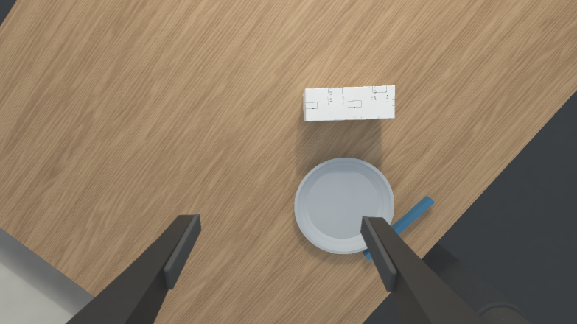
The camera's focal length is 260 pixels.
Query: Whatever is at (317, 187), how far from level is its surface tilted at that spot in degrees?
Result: 0°.
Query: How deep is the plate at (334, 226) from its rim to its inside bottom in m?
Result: 0.010 m.
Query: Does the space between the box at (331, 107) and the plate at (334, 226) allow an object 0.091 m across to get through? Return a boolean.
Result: False
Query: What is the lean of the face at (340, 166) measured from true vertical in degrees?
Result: 59°.
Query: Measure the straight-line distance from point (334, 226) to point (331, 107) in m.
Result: 0.196 m.
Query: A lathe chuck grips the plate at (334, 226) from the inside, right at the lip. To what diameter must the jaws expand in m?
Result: 0.146 m.
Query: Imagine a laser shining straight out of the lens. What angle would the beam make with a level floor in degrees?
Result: 81°.
